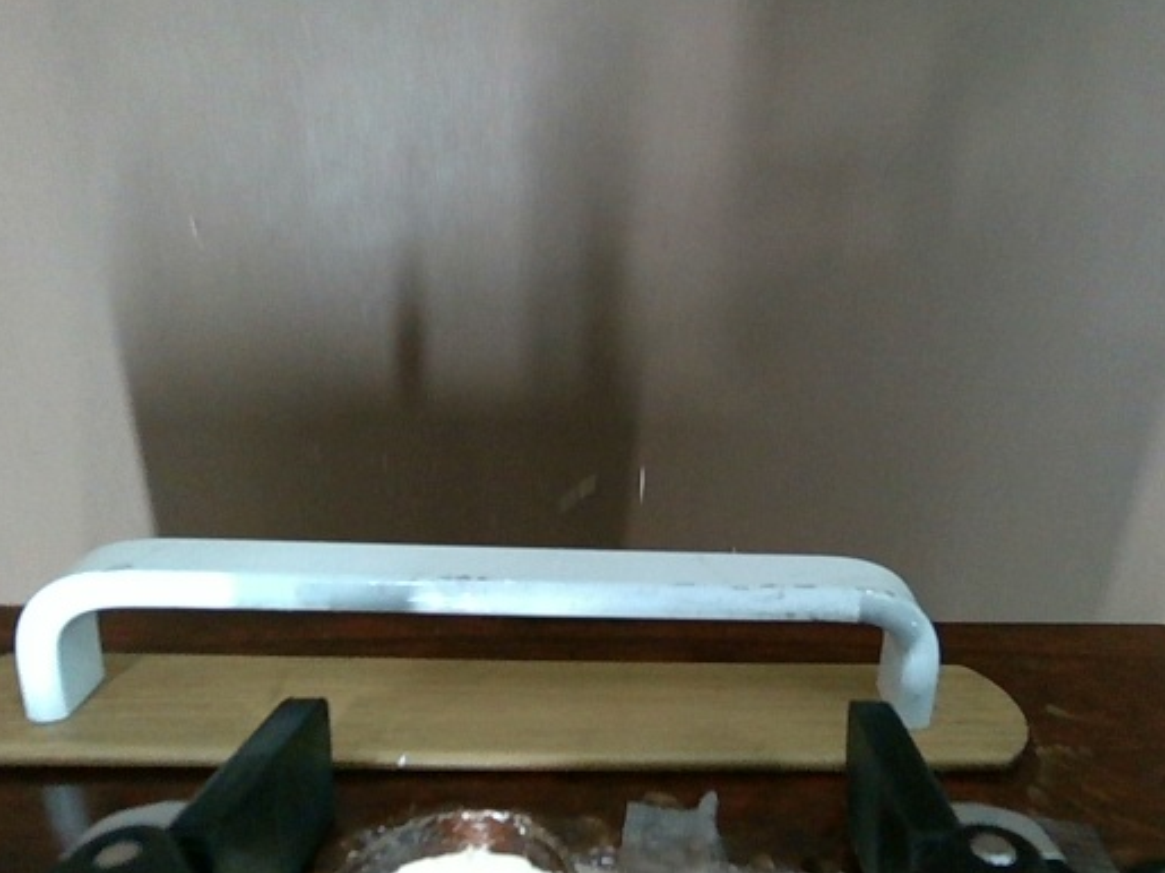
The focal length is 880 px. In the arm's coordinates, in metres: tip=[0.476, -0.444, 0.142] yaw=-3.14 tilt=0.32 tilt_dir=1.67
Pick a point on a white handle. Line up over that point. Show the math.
White handle: pixel (175, 575)
Going straight down, the gripper lands at: (592, 725)
Error right in the image ≈ -0.073 m
Error up in the image ≈ 0.032 m
Image right, in the arm's axes = (cos(yaw), sin(yaw)) = (cos(-3.14), sin(-3.14)) = (-1.000, -0.002)
Image up, in the arm's axes = (-sin(yaw), cos(yaw)) = (0.002, -1.000)
Move = error right * image right + error up * image up = -0.073 * (-1.000, -0.002) + 0.032 * (0.002, -1.000) = (0.073, -0.032) m
Goal = tip + move = (0.476, -0.444) + (0.073, -0.032) = (0.549, -0.476) m
Length of the move = sqrt(0.073^2 + (-0.032)^2) = 0.080 m
Lined up already (within 0.02 m)? 0.080 >= 0.02, so no
